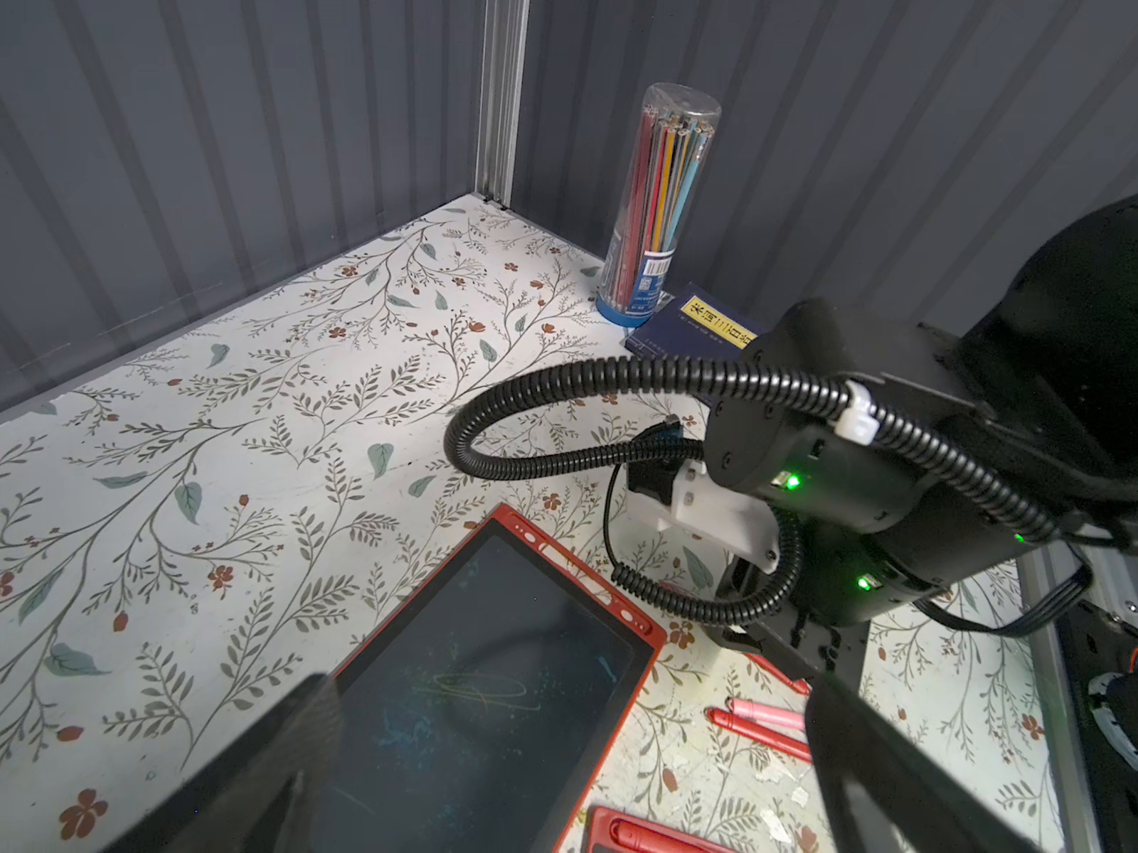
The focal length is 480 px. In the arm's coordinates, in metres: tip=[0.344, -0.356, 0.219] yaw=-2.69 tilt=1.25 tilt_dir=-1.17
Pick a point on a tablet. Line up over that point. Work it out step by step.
Tablet: pixel (491, 688)
Where the gripper would land: (501, 835)
Error right in the image ≈ -0.012 m
Error up in the image ≈ 0.062 m
Image right, in the arm's axes = (cos(yaw), sin(yaw)) = (cos(-2.69), sin(-2.69)) = (-0.900, -0.436)
Image up, in the arm's axes = (-sin(yaw), cos(yaw)) = (0.436, -0.900)
Move = error right * image right + error up * image up = -0.012 * (-0.900, -0.436) + 0.062 * (0.436, -0.900) = (0.038, -0.051) m
New position = tip + move = (0.344, -0.356) + (0.038, -0.051) = (0.382, -0.407) m
Distance to move = sqrt(0.038^2 + (-0.051)^2) = 0.064 m
Lined up before moving (within 0.02 m)? 0.064 >= 0.02, so no
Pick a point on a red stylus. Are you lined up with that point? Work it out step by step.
Red stylus: pixel (722, 718)
Where the gripper would land: (501, 835)
Error right in the image ≈ 0.128 m
Error up in the image ≈ 0.056 m
Image right, in the arm's axes = (cos(yaw), sin(yaw)) = (cos(-2.69), sin(-2.69)) = (-0.900, -0.436)
Image up, in the arm's axes = (-sin(yaw), cos(yaw)) = (0.436, -0.900)
Move = error right * image right + error up * image up = 0.128 * (-0.900, -0.436) + 0.056 * (0.436, -0.900) = (-0.091, -0.106) m
New position = tip + move = (0.344, -0.356) + (-0.091, -0.106) = (0.253, -0.462) m
Distance to move = sqrt((-0.091)^2 + (-0.106)^2) = 0.140 m
Lined up (within 0.02 m)? 0.140 >= 0.02, so no
